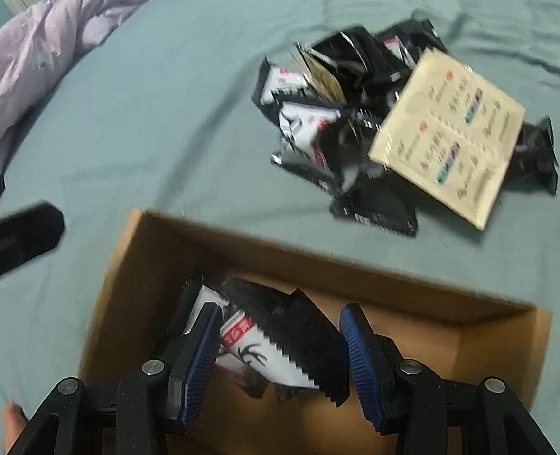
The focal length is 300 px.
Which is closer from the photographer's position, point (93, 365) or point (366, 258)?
point (93, 365)

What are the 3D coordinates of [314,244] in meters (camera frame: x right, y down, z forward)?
(0.021, 0.010, 0.181)

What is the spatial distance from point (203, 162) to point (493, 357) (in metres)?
0.228

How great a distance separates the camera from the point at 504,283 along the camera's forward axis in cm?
13.7

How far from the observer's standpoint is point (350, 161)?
7.63 inches

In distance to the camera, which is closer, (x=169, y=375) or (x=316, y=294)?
(x=169, y=375)

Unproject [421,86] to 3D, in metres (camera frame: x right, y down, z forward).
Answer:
(0.083, -0.084, 0.150)

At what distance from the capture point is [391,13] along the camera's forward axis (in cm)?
25.6

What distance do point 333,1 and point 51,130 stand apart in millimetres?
470

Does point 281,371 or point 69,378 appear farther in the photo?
point 281,371

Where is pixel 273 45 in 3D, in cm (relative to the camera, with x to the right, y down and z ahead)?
(-0.6, -19.0, 27.4)

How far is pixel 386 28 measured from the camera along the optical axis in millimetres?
223

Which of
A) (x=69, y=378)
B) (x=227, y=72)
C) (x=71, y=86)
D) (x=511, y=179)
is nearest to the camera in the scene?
(x=69, y=378)

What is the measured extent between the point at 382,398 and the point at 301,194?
14.7cm

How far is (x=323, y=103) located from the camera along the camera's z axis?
6.77 inches

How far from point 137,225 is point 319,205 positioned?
0.112 meters

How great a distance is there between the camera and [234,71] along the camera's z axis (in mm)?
270

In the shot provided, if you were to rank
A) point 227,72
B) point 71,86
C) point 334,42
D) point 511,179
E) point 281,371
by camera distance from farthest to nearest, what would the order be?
point 71,86 > point 227,72 > point 334,42 > point 511,179 > point 281,371

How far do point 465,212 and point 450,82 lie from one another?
8.1 centimetres

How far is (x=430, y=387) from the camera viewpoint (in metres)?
0.063

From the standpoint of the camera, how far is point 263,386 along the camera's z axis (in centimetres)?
15.3

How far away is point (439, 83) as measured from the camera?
0.148 metres

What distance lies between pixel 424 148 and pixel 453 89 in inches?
1.93
